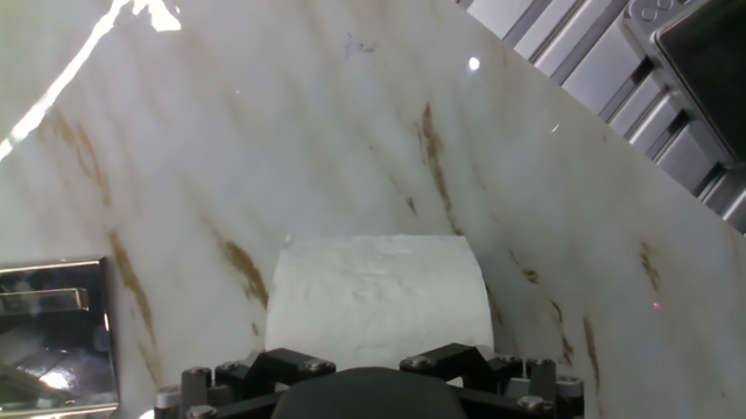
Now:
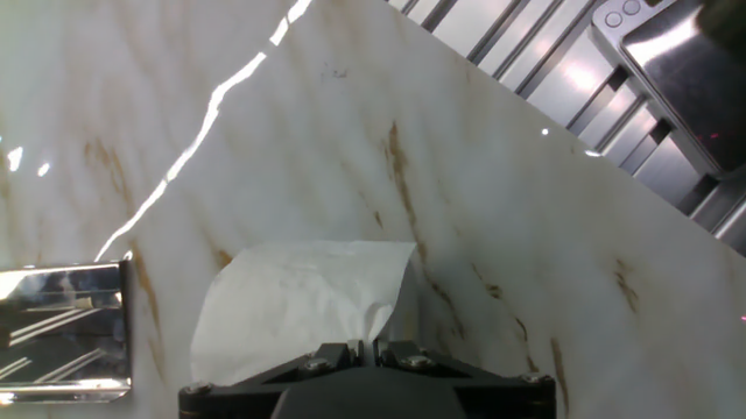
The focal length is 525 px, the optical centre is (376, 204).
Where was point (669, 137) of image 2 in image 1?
[687, 128]
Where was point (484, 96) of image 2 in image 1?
[520, 81]
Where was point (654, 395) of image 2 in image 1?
[672, 364]
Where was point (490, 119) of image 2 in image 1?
[526, 104]
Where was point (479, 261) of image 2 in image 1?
[516, 247]
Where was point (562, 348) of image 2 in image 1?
[594, 327]
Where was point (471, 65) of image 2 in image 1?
[507, 48]
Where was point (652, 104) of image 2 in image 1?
[675, 96]
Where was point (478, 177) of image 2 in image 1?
[514, 163]
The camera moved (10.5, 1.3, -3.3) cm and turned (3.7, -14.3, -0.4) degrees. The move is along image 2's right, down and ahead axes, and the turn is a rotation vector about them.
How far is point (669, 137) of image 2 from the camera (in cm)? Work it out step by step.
Match in image 1: (687, 128)
Lens distortion: small
Corrected for the turn = (687, 128) rotated by (-3.7, 14.3, 0.4) degrees = (897, 153)
Shift in x = 897 - 669 = 228 px
Pixels from centre = 897 - 376 = 521 px
Depth = (focal length · move right - pixels from centre · move ahead) / shift = (525 · 10.5 - 521 · (-3.3)) / 228 = (5512.5 - (-1719.3)) / 228 = 7231.8 / 228 = 31.7 cm
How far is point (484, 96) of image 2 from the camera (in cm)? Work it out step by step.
Match in image 1: (520, 81)
Lens distortion: small
Corrected for the turn = (520, 81) rotated by (-3.7, 14.3, 0.4) degrees = (672, 107)
Shift in x = 672 - 484 = 188 px
Pixels from centre = 672 - 376 = 296 px
Depth = (focal length · move right - pixels from centre · move ahead) / shift = (525 · 10.5 - 296 · (-3.3)) / 188 = (5512.5 - (-976.8)) / 188 = 6489.3 / 188 = 34.5 cm
